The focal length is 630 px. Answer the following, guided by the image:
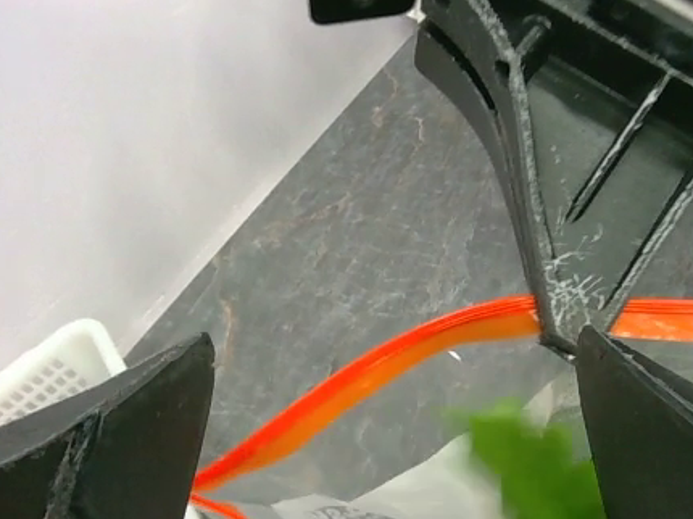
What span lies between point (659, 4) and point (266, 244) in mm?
532

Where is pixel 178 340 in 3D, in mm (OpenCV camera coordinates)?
(-165, 80, 636)

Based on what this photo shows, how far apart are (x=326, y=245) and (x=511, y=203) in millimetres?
450

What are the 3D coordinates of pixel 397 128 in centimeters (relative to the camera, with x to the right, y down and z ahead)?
(5.6, -14.3, 68.8)

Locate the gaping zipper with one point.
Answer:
(347,374)

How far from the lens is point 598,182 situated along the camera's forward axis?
0.17 metres

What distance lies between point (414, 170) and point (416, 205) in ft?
0.16

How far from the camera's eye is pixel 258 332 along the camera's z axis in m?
0.60

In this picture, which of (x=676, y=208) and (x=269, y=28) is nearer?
(x=676, y=208)

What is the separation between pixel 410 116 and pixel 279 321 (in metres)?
0.27

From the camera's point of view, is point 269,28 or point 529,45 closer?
point 529,45

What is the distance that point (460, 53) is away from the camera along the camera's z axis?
201 mm

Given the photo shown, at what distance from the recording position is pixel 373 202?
63.7cm

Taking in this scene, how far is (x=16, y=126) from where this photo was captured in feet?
1.78

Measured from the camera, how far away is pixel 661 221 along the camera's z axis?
0.527ft

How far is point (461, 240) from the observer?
0.56 m

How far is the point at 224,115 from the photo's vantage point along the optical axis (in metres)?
0.67

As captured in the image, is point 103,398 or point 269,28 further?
point 269,28
